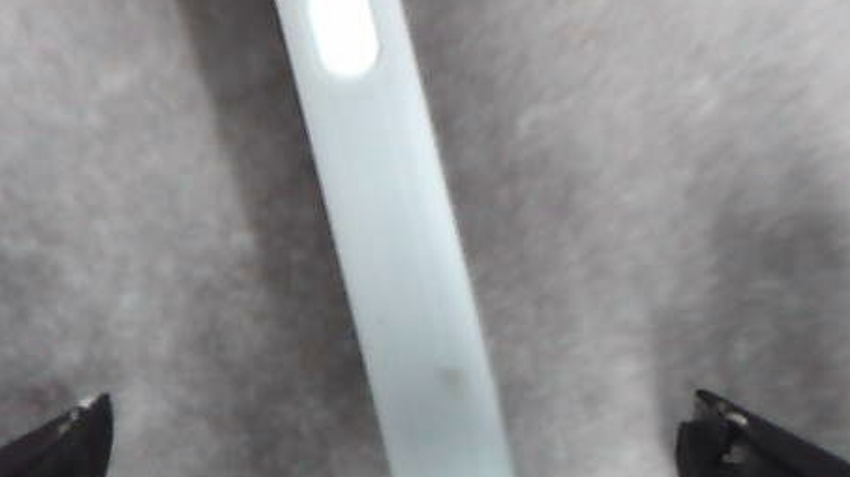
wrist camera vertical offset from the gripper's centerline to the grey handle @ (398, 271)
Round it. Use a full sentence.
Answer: In the end effector frame, the vertical misalignment between the approach axis and the grey handle @ (398, 271) is 2 centimeters up.
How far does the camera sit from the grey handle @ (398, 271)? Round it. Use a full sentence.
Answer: The range from the camera to the grey handle @ (398, 271) is 13 centimeters.
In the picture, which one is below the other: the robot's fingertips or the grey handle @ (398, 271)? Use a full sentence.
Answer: The robot's fingertips appear below the grey handle @ (398, 271) in the picture.
